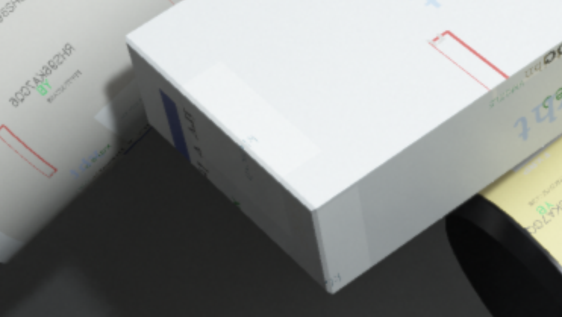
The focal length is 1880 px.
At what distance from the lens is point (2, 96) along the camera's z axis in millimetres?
442

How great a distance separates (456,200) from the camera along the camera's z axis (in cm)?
40.7

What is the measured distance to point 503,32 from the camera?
402 millimetres

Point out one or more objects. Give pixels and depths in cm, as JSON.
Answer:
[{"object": "jar", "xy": [17, 64], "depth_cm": 44.1}, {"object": "box", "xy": [382, 65], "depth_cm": 40.0}]

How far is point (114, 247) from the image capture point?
55.1 centimetres

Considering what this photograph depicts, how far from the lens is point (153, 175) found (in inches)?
22.10
